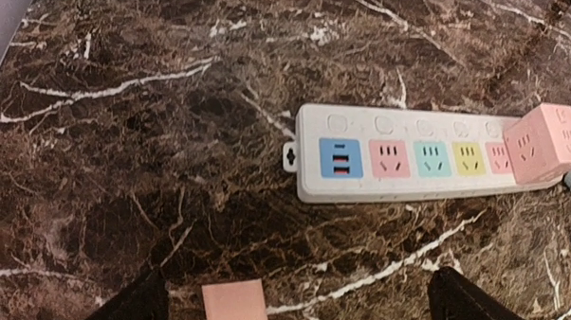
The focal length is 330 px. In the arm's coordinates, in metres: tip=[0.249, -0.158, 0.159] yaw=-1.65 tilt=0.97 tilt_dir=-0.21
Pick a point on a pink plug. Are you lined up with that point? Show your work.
Pink plug: at (544, 142)
Going straight down, the gripper lands at: (267, 294)
Offset right in the picture ≈ 0.231 m
Offset up in the picture ≈ 0.097 m
Picture right, in the arm's axes = (cos(yaw), sin(yaw)) = (cos(-1.65), sin(-1.65)) = (-0.079, -0.997)
Picture up, in the arm's axes = (-sin(yaw), cos(yaw)) = (0.997, -0.079)
Move = offset right · picture right + offset up · picture up = 0.231 · (-0.079, -0.997) + 0.097 · (0.997, -0.079) = (0.078, -0.238) m
New position = tip + move = (0.249, -0.158) + (0.078, -0.238) = (0.327, -0.396) m
Distance to move = √(0.078² + (-0.238)²) = 0.250 m
Lined up (within 0.02 m)? 0.250 ≥ 0.02, so no
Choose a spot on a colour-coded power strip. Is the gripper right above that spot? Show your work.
Colour-coded power strip: at (353, 153)
Going straight down, the gripper lands at: (267, 294)
Offset right in the picture ≈ 0.064 m
Offset up in the picture ≈ 0.106 m
Picture right, in the arm's axes = (cos(yaw), sin(yaw)) = (cos(-1.65), sin(-1.65)) = (-0.079, -0.997)
Picture up, in the arm's axes = (-sin(yaw), cos(yaw)) = (0.997, -0.079)
Move = offset right · picture right + offset up · picture up = 0.064 · (-0.079, -0.997) + 0.106 · (0.997, -0.079) = (0.101, -0.072) m
New position = tip + move = (0.249, -0.158) + (0.101, -0.072) = (0.350, -0.230) m
Distance to move = √(0.101² + (-0.072)²) = 0.124 m
Lined up (within 0.02 m)? 0.124 ≥ 0.02, so no
